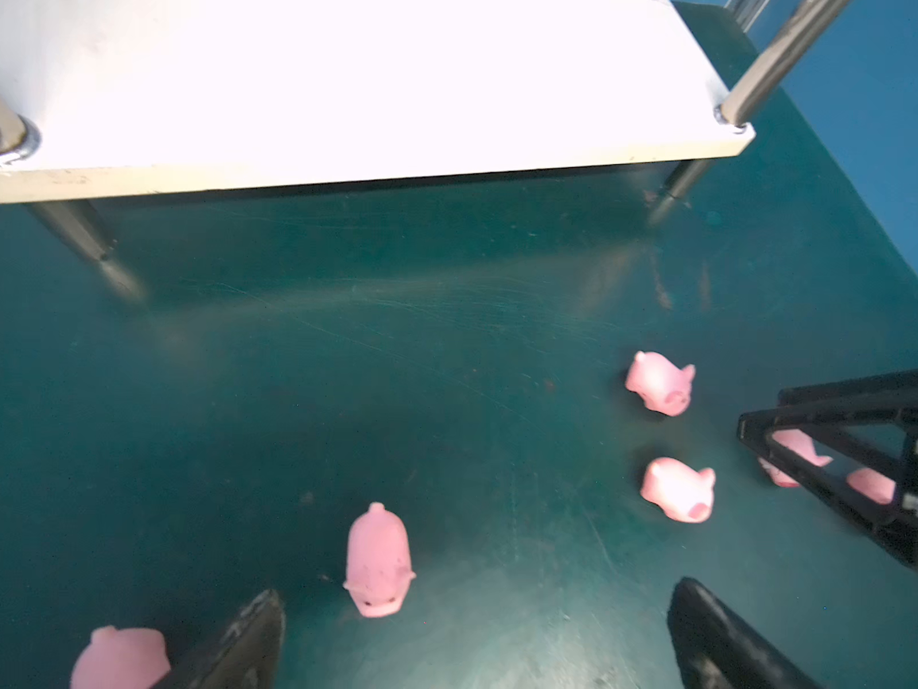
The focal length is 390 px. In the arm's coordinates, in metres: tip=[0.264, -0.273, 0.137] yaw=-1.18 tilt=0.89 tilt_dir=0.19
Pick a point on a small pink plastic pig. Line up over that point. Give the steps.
Small pink plastic pig: pixel (678, 489)
Going straight down, the gripper lands at: (414, 578)
Gap right in the picture ≈ 0.157 m
Gap up in the picture ≈ 0.043 m
Picture right, in the arm's axes = (cos(yaw), sin(yaw)) = (cos(-1.18), sin(-1.18)) = (0.381, -0.925)
Picture up, in the arm's axes = (-sin(yaw), cos(yaw)) = (0.925, 0.381)
Move = gap right * picture right + gap up * picture up = 0.157 * (0.381, -0.925) + 0.043 * (0.925, 0.381) = (0.100, -0.129) m
New position = tip + move = (0.264, -0.273) + (0.100, -0.129) = (0.364, -0.402) m
Distance to move = sqrt(0.100^2 + (-0.129)^2) = 0.163 m
Lined up already (within 0.02 m)? 0.163 >= 0.02, so no
